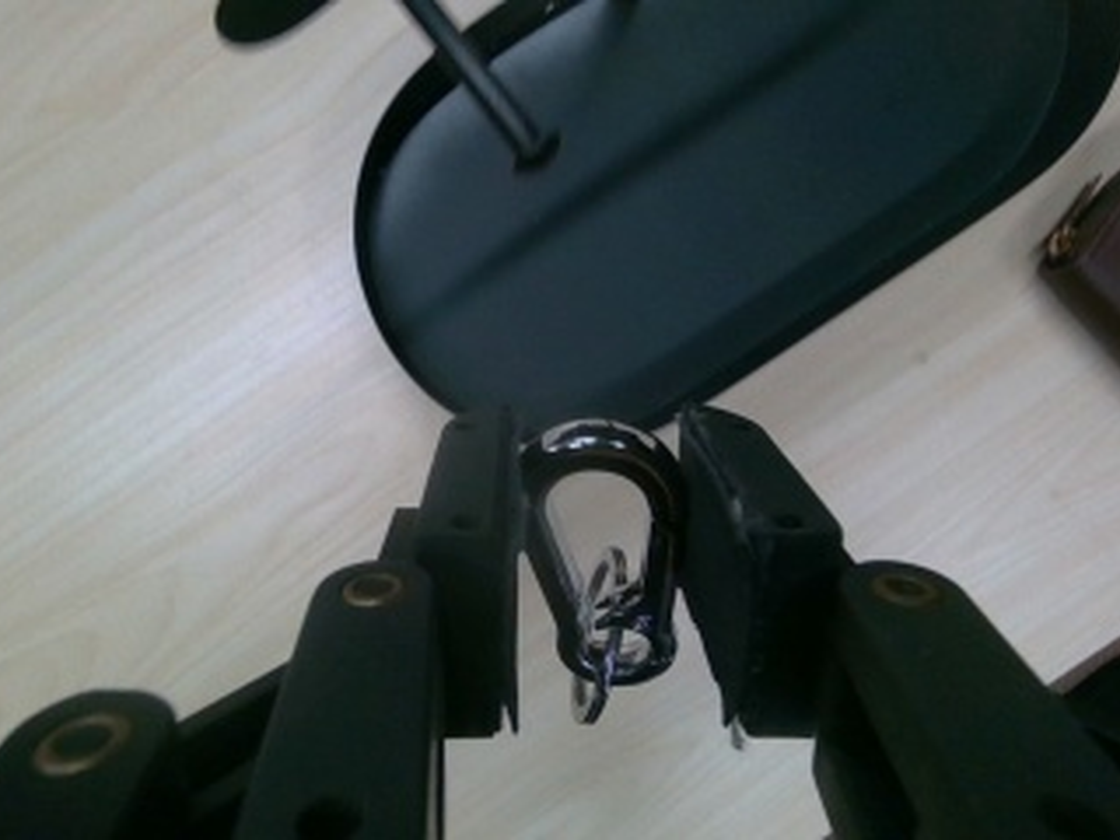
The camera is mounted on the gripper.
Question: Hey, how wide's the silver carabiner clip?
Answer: 20 millimeters

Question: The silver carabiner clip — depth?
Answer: 110 millimeters

